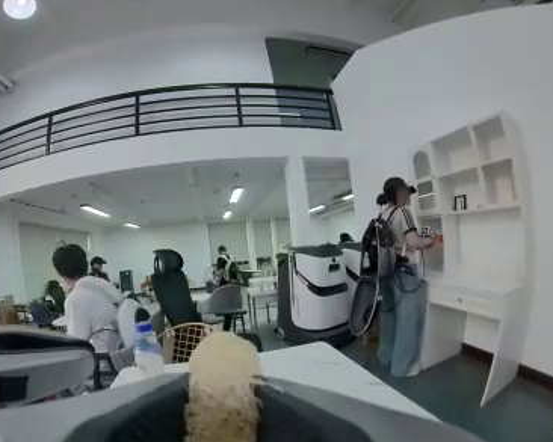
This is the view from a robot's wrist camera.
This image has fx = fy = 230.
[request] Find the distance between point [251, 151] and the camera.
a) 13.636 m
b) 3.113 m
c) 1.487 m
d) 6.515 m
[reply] b) 3.113 m
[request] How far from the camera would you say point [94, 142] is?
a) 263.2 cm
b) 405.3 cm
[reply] a) 263.2 cm
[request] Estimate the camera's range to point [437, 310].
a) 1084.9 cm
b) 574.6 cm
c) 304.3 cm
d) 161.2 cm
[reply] d) 161.2 cm
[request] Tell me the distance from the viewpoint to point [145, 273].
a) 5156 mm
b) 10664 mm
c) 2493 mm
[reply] a) 5156 mm
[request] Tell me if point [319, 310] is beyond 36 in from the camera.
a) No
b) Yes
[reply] b) Yes
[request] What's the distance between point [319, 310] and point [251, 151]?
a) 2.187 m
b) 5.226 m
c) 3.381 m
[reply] a) 2.187 m
